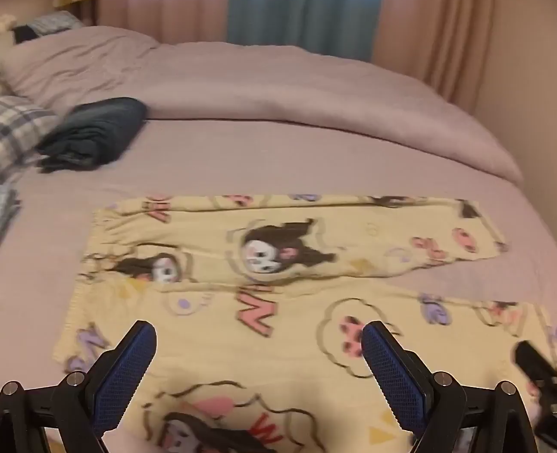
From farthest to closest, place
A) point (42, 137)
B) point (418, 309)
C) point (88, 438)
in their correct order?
point (42, 137)
point (418, 309)
point (88, 438)

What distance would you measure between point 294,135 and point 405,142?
297 millimetres

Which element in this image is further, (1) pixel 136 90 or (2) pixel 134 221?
(1) pixel 136 90

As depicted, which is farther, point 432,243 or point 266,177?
point 266,177

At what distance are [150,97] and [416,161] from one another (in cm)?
65.0

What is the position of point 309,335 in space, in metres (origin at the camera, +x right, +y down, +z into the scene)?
(0.030, 0.101, 0.234)

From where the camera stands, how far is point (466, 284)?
0.972ft

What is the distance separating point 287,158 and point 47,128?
638mm

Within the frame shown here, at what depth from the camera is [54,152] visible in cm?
37.8

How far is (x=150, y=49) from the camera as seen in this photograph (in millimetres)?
890

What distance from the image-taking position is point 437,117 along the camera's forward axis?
610 millimetres

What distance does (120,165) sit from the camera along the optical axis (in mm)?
431

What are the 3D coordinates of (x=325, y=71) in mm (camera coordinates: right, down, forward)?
(169, -539, 805)

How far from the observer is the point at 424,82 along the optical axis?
1.152 meters

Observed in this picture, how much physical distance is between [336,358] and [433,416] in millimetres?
183

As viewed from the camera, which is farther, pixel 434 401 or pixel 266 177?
pixel 266 177

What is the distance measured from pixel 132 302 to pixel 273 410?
0.568 feet

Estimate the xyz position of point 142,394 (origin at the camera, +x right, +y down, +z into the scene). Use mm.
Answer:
(-113, 141, 170)

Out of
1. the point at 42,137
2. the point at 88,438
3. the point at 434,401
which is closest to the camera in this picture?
the point at 88,438

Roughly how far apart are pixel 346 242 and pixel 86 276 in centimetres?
32.0

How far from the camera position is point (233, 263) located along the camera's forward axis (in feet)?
0.919

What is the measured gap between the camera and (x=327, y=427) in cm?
17.1

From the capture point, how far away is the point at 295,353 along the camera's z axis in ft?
0.720
